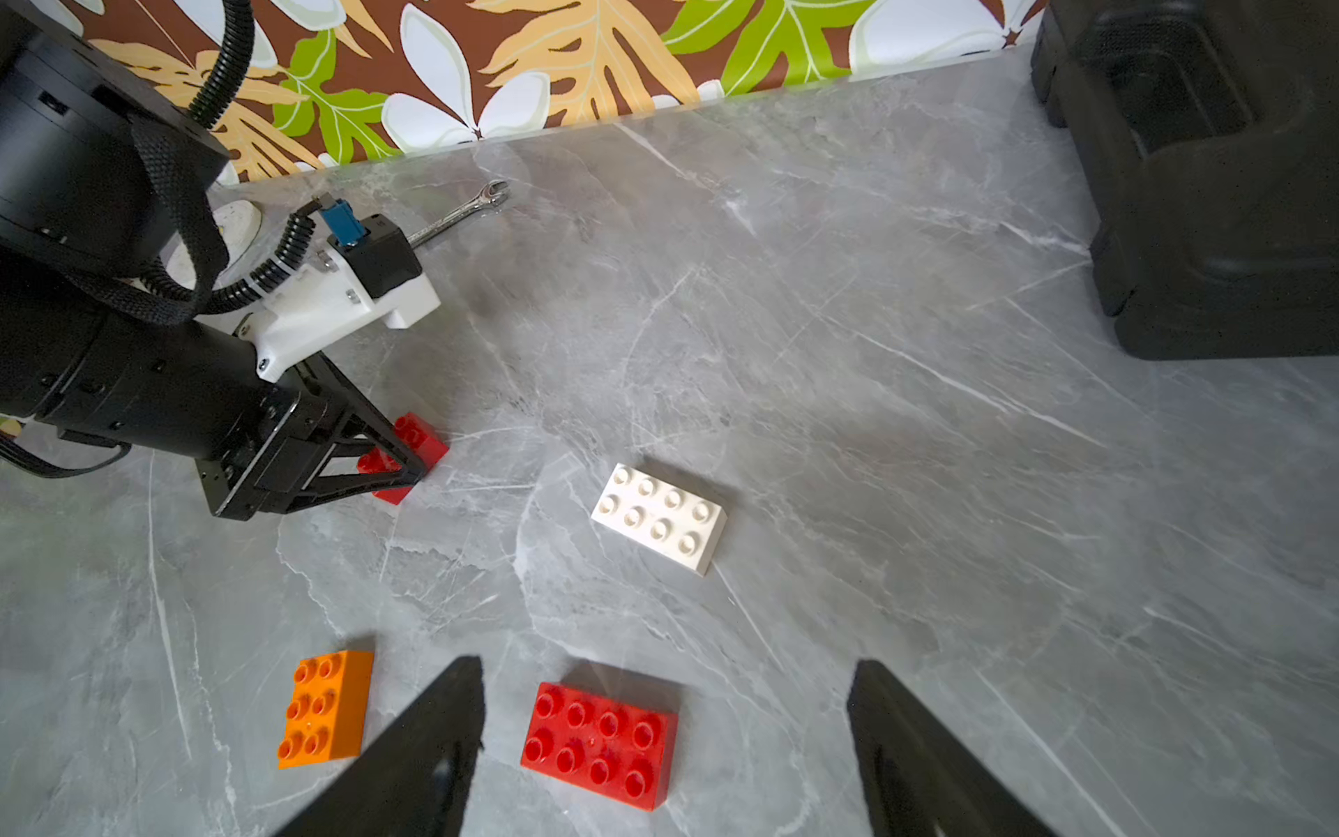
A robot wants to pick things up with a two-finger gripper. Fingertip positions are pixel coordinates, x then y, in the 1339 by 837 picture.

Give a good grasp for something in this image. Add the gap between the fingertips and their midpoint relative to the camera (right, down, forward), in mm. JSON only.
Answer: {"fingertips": [[640, 571], [682, 474]], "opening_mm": 53, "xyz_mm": [-2, 53, 254]}

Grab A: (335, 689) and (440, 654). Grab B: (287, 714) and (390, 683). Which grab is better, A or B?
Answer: B

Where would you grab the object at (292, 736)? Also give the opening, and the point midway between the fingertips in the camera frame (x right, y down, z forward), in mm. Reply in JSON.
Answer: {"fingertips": [[320, 795], [361, 627]], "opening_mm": 75, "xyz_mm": [-179, 149, 259]}

